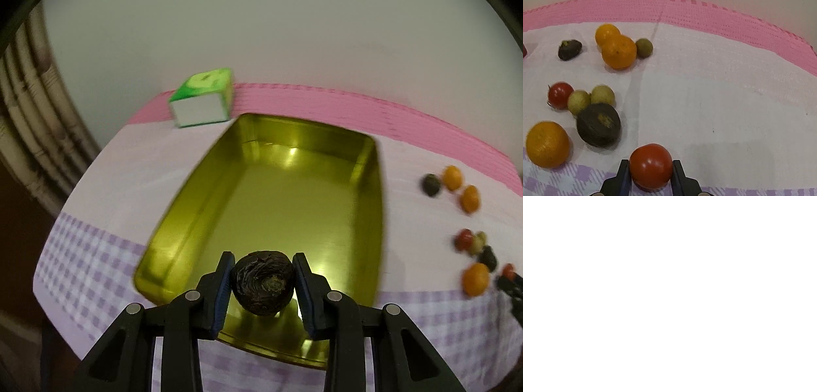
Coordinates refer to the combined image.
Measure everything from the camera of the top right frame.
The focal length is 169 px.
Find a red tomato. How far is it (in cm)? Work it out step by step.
Position in the image: (650, 165)
Edges: (629, 168), (672, 166)
Apparent span = sqrt((672 - 629)**2 + (168 - 166)**2) = 43 px
Actual span ~ 2.9 cm
Distance = focal length * actual span / apparent span = 169 * 2.9 / 43 = 11.4 cm
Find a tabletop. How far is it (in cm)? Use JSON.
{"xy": [733, 101], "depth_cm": 17.3}
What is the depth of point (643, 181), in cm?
10.6
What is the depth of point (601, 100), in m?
0.146
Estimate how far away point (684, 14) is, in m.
0.280
